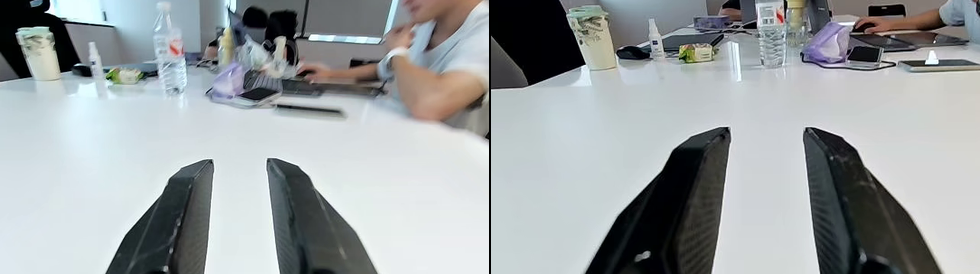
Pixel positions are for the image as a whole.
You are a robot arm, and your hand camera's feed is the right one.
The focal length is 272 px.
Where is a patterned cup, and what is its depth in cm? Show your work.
Location: (593, 35)
Edge pixels: (585, 7), (597, 69)
Apparent size = √((597 − 585)² + (69 − 7)²) = 63 px
True size ≈ 14.9 cm
Depth = focal length × true size ÷ apparent size = 272 × 14.9 ÷ 63 = 64.3 cm
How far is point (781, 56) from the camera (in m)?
0.672
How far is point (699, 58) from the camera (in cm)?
76.3
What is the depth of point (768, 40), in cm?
64.9
